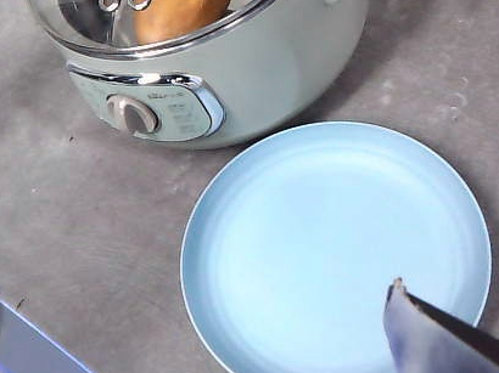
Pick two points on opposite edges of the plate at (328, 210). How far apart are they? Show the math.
Actual span ≈ 19.9 cm
Edge pixels: (224, 366), (440, 158)
Span in pixels = sqrt((440 - 224)^2 + (366 - 158)^2) = 300 px
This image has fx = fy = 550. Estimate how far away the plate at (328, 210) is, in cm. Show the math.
Distance from the camera = focal length * actual span / span in pixels = 550 * 19.9 / 300 = 36.5 cm
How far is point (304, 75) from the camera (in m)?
0.388
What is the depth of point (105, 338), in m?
0.418
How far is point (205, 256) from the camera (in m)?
0.408
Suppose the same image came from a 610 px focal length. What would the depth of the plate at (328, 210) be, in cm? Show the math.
Distance from the camera = focal length * actual span / span in pixels = 610 * 19.9 / 300 = 40.5 cm
